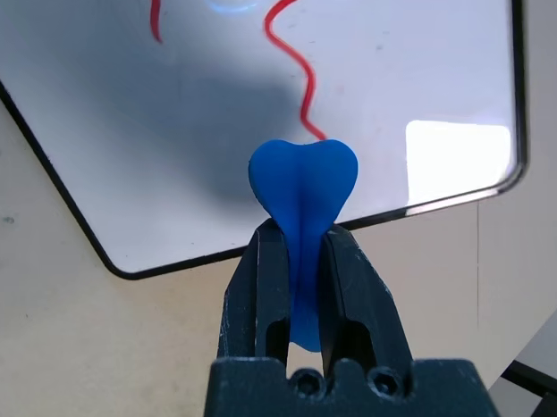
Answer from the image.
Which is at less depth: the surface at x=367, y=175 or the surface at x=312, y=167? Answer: The surface at x=312, y=167.
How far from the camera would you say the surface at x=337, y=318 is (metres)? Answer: 0.084 m.
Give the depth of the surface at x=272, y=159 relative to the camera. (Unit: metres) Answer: 0.105 m.
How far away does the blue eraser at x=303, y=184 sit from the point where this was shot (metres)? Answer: 0.105 m.
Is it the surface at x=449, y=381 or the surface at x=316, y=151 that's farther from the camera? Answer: The surface at x=316, y=151.
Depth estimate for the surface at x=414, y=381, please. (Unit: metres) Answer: 0.063 m.
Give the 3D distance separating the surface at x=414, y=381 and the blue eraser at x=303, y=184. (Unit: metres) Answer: 0.059 m.
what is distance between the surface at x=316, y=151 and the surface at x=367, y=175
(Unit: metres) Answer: 0.071 m.
